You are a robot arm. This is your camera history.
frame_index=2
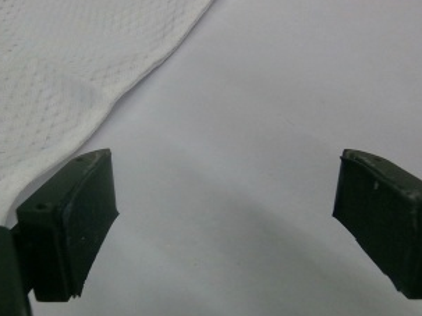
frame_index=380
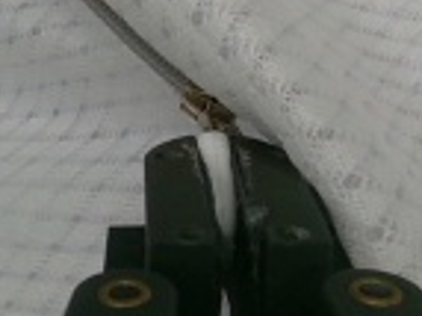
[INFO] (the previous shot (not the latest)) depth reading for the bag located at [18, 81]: 17.2 cm.
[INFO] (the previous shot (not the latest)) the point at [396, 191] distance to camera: 7.5 cm.
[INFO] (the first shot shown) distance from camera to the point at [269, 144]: 16.1 cm.
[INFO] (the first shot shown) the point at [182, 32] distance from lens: 19.9 cm.
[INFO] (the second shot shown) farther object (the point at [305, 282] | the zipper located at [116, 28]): The zipper located at [116, 28].
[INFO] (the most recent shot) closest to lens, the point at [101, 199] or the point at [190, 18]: The point at [190, 18].
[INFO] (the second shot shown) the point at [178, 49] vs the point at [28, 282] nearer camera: The point at [178, 49].
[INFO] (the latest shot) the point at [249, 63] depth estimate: 9.4 cm.
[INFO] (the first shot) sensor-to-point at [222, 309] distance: 12.4 cm.
